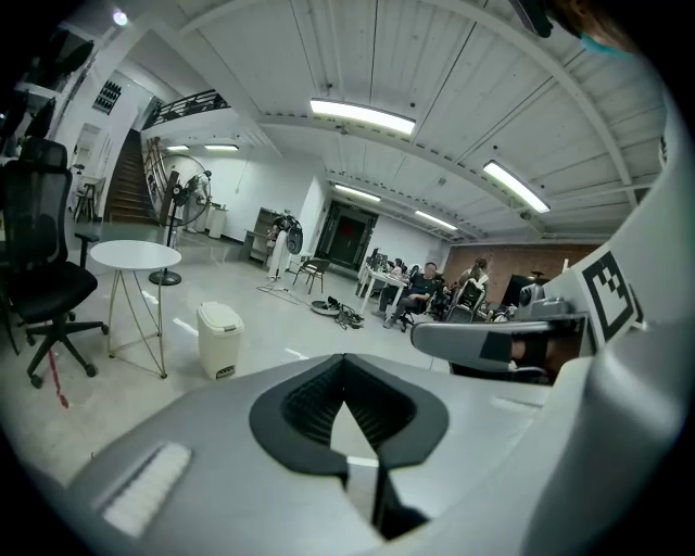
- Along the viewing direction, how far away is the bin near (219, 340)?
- 69 cm
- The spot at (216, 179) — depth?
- 339 cm
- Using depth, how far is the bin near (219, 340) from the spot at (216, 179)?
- 489 cm
